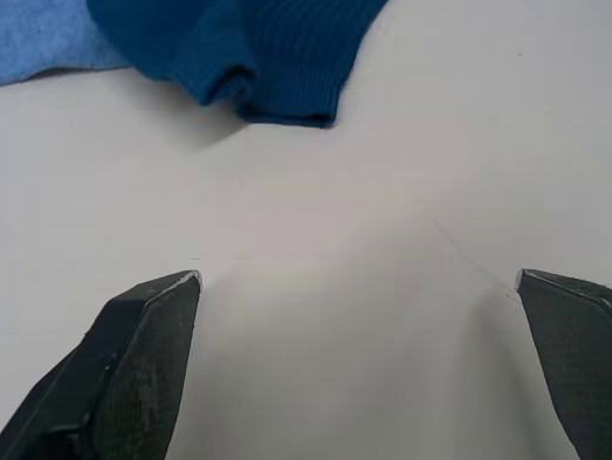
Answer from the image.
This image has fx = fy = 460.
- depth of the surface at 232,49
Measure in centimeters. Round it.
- 15 cm.
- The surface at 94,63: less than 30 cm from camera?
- Yes.
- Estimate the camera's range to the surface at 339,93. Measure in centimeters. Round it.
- 17 cm.
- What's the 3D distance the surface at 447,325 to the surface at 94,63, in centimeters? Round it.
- 15 cm.
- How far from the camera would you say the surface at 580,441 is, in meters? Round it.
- 0.08 m.
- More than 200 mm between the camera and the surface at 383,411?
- No.
